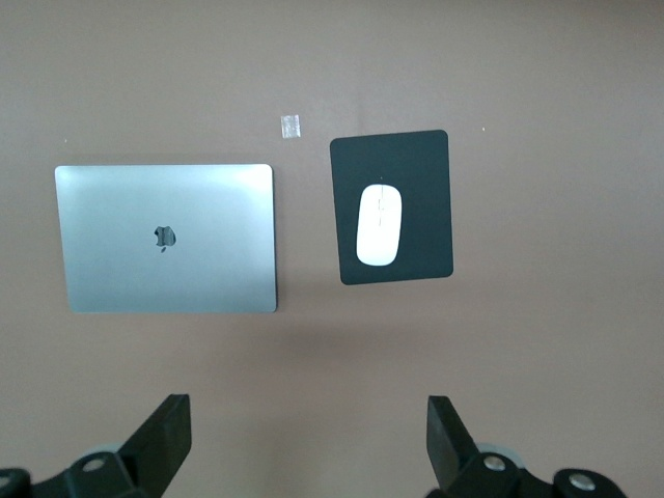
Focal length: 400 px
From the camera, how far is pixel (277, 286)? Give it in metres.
0.587
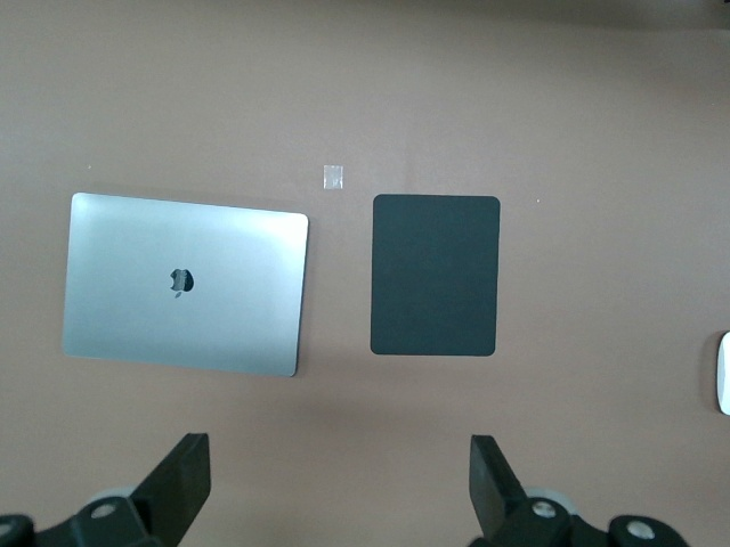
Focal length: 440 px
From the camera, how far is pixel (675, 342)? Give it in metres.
0.578
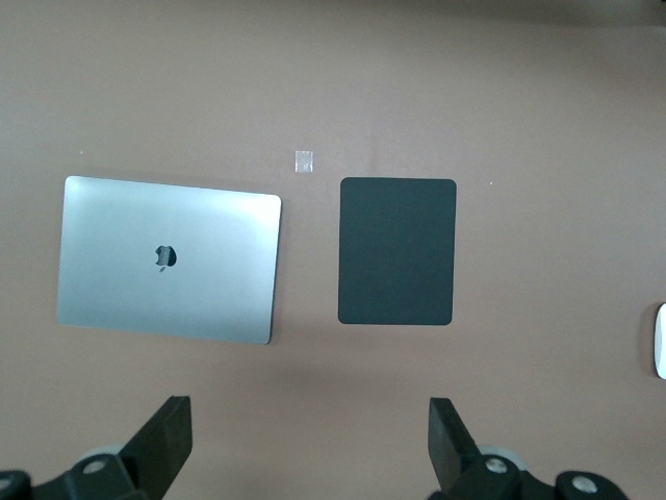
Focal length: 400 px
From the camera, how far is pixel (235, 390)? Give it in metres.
0.584
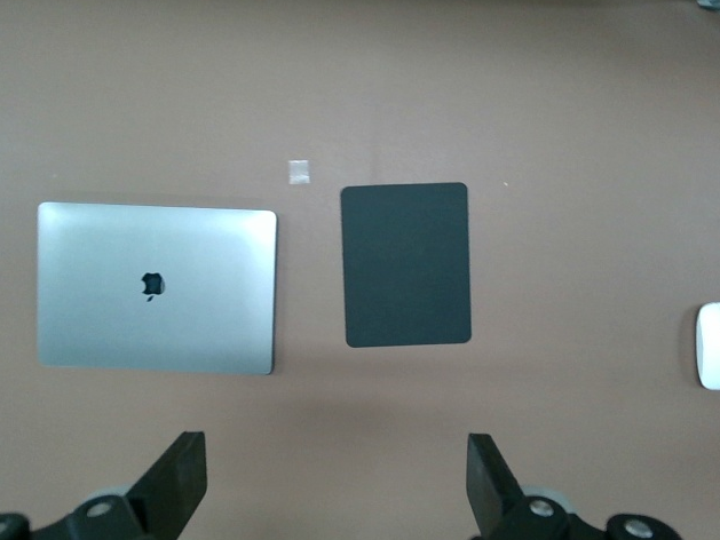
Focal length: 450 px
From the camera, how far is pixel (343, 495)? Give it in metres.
0.585
